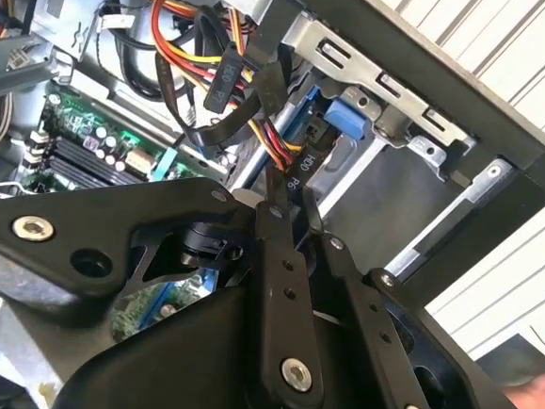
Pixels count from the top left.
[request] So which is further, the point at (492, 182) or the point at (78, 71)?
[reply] the point at (78, 71)
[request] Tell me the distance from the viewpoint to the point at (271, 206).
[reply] approximately 124mm
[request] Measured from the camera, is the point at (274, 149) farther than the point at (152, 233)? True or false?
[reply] true
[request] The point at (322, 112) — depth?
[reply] approximately 154mm
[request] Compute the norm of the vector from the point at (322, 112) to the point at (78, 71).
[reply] approximately 233mm
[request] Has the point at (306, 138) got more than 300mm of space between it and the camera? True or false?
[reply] false
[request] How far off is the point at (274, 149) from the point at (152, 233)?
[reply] approximately 84mm
